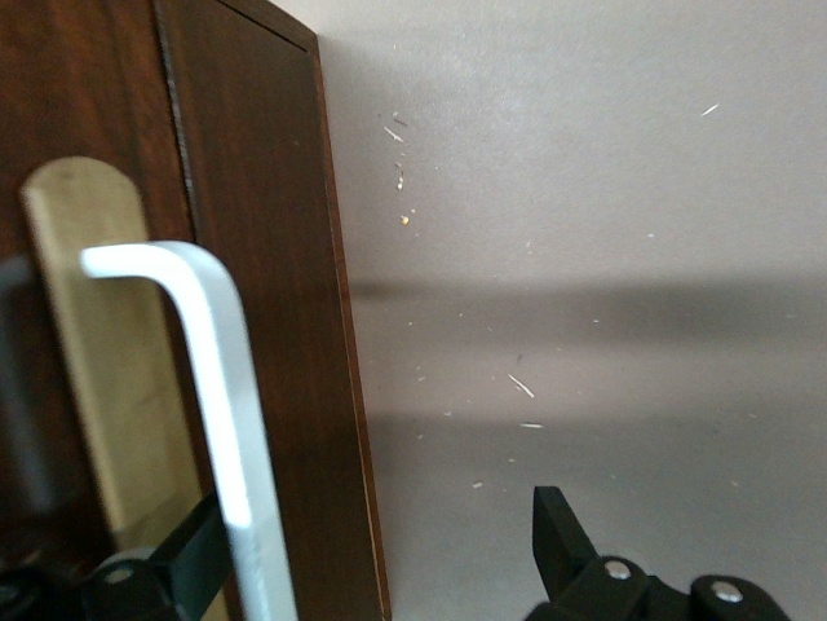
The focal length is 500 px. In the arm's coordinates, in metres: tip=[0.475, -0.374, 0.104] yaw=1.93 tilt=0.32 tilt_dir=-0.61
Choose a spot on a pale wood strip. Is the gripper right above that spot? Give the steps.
Pale wood strip: at (92, 349)
Where the gripper would land: (453, 376)
Offset right in the picture ≈ -0.056 m
Offset up in the picture ≈ 0.066 m
Picture right, in the arm's axes = (cos(yaw), sin(yaw)) = (cos(1.93), sin(1.93)) = (-0.352, 0.936)
Picture up, in the arm's axes = (-sin(yaw), cos(yaw)) = (-0.936, -0.352)
Move = offset right * picture right + offset up * picture up = -0.056 * (-0.352, 0.936) + 0.066 * (-0.936, -0.352) = (-0.042, -0.076) m
Goal = tip + move = (0.475, -0.374) + (-0.042, -0.076) = (0.433, -0.450) m
Distance to move = sqrt((-0.042)^2 + (-0.076)^2) = 0.087 m
Lined up (within 0.02 m)? 0.087 >= 0.02, so no
